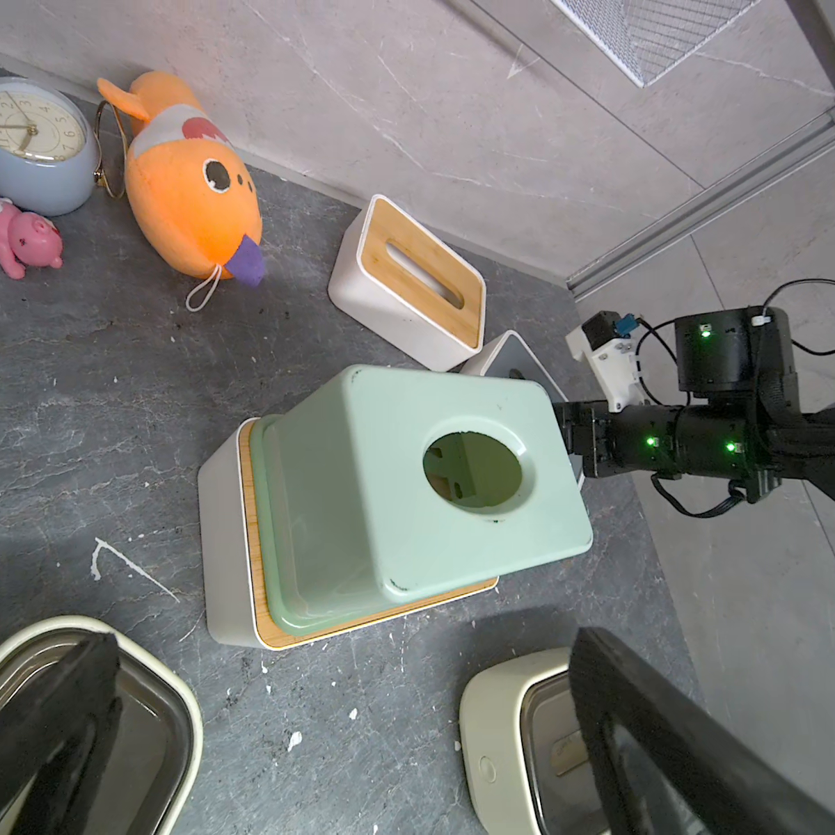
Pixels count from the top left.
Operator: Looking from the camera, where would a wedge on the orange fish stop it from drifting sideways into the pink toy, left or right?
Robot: left
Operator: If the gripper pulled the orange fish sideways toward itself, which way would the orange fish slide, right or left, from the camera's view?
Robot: right
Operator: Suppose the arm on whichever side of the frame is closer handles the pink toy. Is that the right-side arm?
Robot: no
